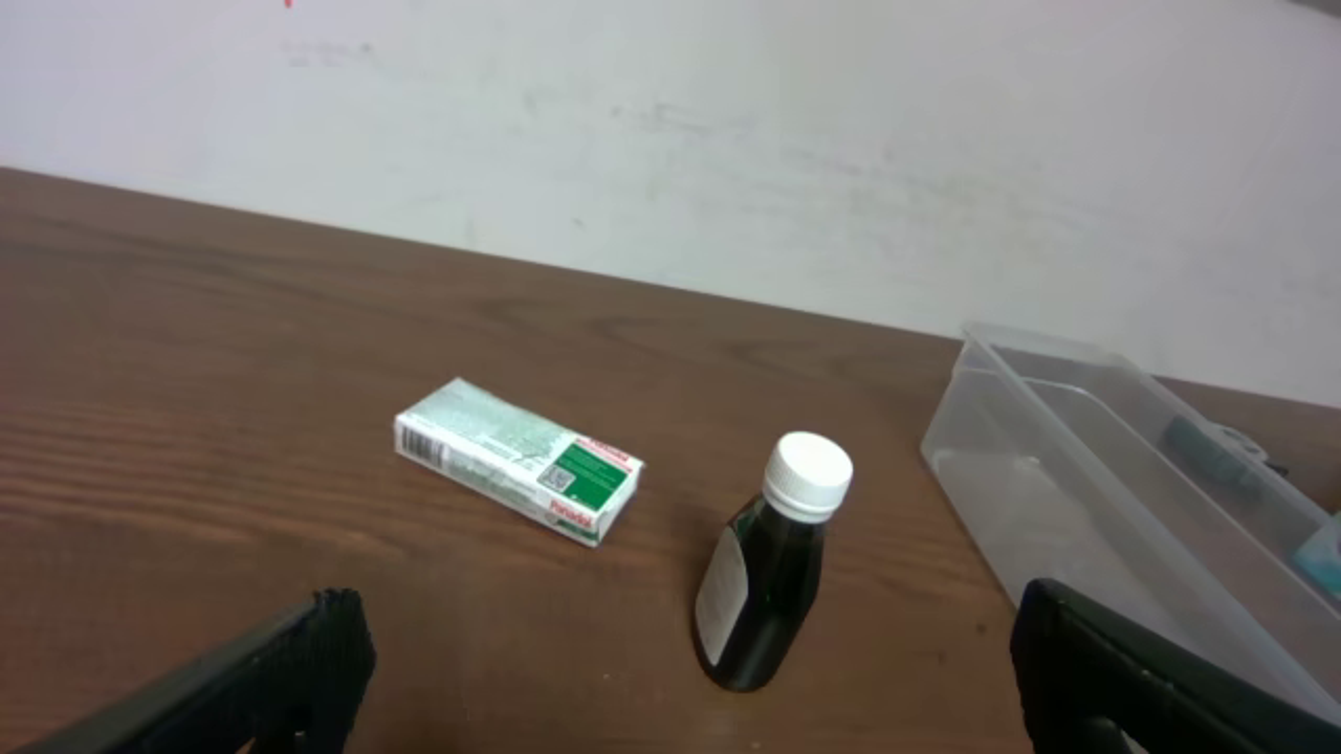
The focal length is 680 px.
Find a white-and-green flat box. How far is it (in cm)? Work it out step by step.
Location: (518, 459)
Edges: (406, 408), (624, 507)
Size in pixels = √((624 − 406)² + (507 − 408)²) = 239 px
Actual size ≈ 12.4 cm
Depth = focal length × actual size ÷ size in pixels = 680 × 12.4 ÷ 239 = 35.3 cm
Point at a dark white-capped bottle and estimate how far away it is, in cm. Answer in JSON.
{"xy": [772, 566], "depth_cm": 25.8}
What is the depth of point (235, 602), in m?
0.269
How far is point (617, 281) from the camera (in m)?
0.616
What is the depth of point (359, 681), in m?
0.094
